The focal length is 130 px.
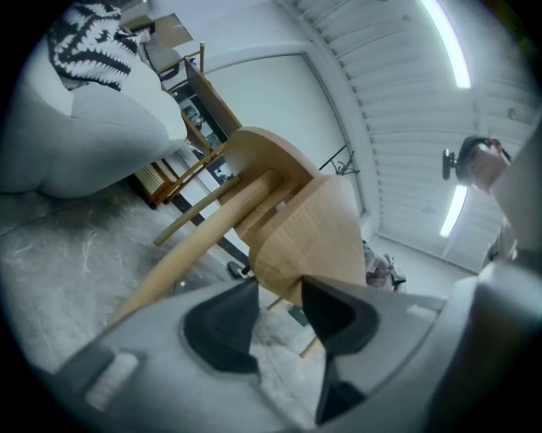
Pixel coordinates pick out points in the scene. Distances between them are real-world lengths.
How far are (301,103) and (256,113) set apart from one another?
2.315ft

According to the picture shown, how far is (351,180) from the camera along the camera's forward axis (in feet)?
7.529

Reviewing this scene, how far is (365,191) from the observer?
2498 millimetres

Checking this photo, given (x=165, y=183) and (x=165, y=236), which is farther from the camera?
(x=165, y=183)

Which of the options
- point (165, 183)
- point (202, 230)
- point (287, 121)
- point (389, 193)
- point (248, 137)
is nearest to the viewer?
point (202, 230)

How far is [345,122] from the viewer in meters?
1.760

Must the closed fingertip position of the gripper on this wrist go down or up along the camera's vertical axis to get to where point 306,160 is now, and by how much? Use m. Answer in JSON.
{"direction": "up", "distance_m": 0.121}

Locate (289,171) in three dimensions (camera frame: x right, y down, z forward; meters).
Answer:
(0.017, -0.061, 0.180)

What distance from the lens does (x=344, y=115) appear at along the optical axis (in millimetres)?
1692

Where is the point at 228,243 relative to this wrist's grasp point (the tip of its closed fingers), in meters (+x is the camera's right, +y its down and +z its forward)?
(-0.485, 0.236, 1.064)

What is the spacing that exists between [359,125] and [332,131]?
0.533 meters

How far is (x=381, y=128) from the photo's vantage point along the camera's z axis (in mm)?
1582

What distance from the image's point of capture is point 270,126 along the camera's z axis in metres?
1.302

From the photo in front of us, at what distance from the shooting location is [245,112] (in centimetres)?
113.0

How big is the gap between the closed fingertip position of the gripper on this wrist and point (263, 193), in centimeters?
11.9

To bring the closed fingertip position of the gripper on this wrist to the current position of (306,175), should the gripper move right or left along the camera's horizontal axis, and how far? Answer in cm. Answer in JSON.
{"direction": "right", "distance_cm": 2.9}

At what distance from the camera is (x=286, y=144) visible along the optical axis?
154 millimetres

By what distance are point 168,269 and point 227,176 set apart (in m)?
1.370

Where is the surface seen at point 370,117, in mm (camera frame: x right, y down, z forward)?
(1595, -1647, 1603)

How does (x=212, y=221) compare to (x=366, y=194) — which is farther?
(x=366, y=194)

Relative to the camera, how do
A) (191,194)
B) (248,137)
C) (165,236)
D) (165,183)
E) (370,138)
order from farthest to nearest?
(370,138) → (191,194) → (165,183) → (165,236) → (248,137)

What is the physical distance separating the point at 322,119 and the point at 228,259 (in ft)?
7.243

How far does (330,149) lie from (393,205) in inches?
83.62

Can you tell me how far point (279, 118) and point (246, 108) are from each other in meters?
0.418

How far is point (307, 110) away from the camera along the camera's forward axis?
4.836ft

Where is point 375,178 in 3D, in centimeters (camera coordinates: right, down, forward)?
(207.1, -75.0, 227.9)

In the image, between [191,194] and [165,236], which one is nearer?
[165,236]
